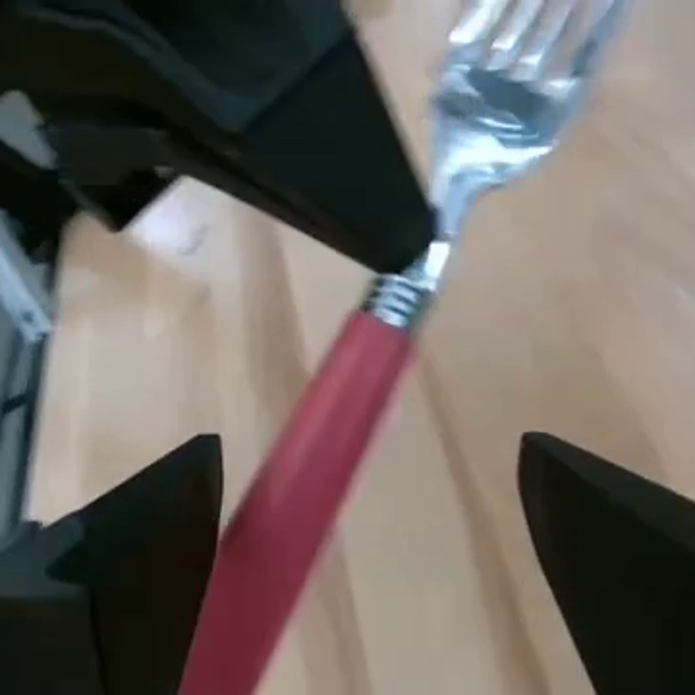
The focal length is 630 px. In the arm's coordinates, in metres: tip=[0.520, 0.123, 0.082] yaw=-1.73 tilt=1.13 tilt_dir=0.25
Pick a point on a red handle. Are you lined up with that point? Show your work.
Red handle: pixel (325, 454)
Going straight down, the gripper lands at: (367, 456)
Gap right in the image ≈ -0.004 m
Gap up in the image ≈ -0.002 m
Image right, in the arm's axes = (cos(yaw), sin(yaw)) = (cos(-1.73), sin(-1.73)) = (-0.159, -0.987)
Image up, in the arm's axes = (-sin(yaw), cos(yaw)) = (0.987, -0.159)
Move = gap right · image right + gap up · image up = -0.004 · (-0.159, -0.987) + (-0.002) · (0.987, -0.159) = (-0.001, 0.004) m
New position = tip + move = (0.520, 0.123) + (-0.001, 0.004) = (0.519, 0.127) m
Length of the move = √((-0.001)² + 0.004²) = 0.004 m
Lined up (within 0.02 m)? 0.004 < 0.02, so yes
